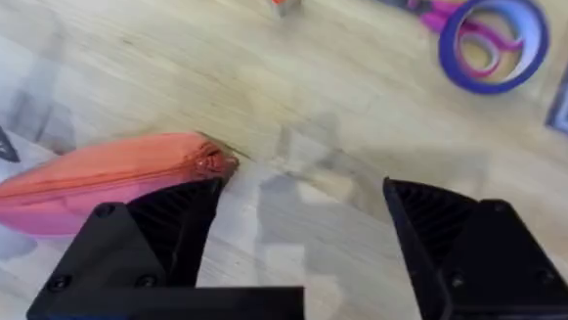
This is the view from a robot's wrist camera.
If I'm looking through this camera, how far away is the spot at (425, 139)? around 0.365 m
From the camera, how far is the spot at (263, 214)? around 0.380 m
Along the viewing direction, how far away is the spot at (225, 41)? around 0.389 m
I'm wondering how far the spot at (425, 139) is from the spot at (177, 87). around 0.270 m
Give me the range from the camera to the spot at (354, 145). around 0.372 m
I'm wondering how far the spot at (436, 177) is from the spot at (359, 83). around 0.126 m
